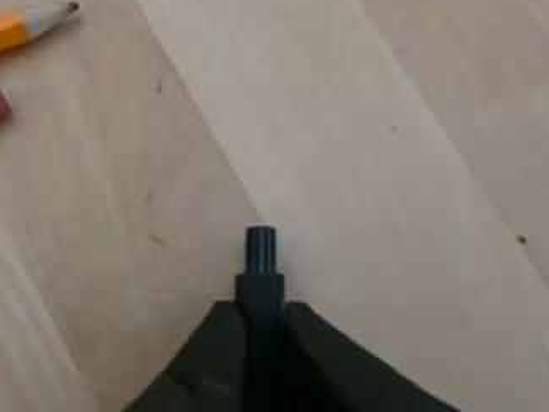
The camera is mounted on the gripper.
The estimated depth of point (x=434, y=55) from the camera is 13.2 centimetres.
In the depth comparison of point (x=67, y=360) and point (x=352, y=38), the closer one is point (x=67, y=360).
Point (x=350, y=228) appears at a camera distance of 11.9 centimetres.
